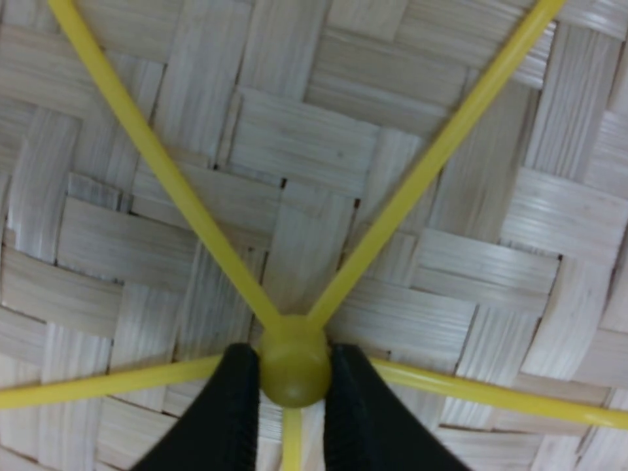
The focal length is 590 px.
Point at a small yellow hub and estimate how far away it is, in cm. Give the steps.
Location: (296, 371)
Edges: (294, 315), (296, 407)
Size in pixels = sqrt((296 - 294)**2 + (407 - 315)**2) = 92 px
True size ~ 1.8 cm
Depth = focal length * true size / size in pixels = 590 * 1.8 / 92 = 11.5 cm
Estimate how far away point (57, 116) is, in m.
0.115
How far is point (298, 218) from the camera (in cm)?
11.8
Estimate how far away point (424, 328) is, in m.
0.121
